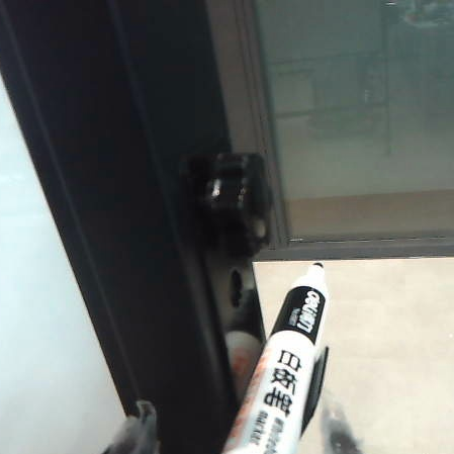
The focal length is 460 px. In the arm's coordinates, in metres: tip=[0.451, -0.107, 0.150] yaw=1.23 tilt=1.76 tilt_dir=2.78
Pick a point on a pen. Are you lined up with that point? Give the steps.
Pen: pixel (282, 378)
Going straight down, the gripper lands at: (240, 428)
Error right in the picture ≈ 0.008 m
Error up in the picture ≈ 0.016 m
Picture right, in the arm's axes = (cos(yaw), sin(yaw)) = (cos(1.23), sin(1.23)) = (0.334, 0.942)
Picture up, in the arm's axes = (-sin(yaw), cos(yaw)) = (-0.942, 0.334)
Move = error right × picture right + error up × picture up = 0.008 × (0.334, 0.942) + 0.016 × (-0.942, 0.334) = (-0.012, 0.013) m
Goal = tip + move = (0.451, -0.107) + (-0.012, 0.013) = (0.439, -0.094) m
Distance to move = √((-0.012)² + 0.013²) = 0.018 m
Lined up (within 0.02 m)? 0.018 < 0.02, so yes
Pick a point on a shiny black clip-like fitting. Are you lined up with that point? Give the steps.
Shiny black clip-like fitting: pixel (229, 194)
Going straight down, the gripper lands at: (240, 428)
Error right in the picture ≈ 0.002 m
Error up in the picture ≈ 0.011 m
Picture right, in the arm's axes = (cos(yaw), sin(yaw)) = (cos(1.23), sin(1.23)) = (0.334, 0.942)
Picture up, in the arm's axes = (-sin(yaw), cos(yaw)) = (-0.942, 0.334)
Move = error right × picture right + error up × picture up = 0.002 × (0.334, 0.942) + 0.011 × (-0.942, 0.334) = (-0.010, 0.006) m
Goal = tip + move = (0.451, -0.107) + (-0.010, 0.006) = (0.441, -0.101) m
Distance to move = √((-0.010)² + 0.006²) = 0.012 m
Lined up (within 0.02 m)? 0.012 < 0.02, so yes
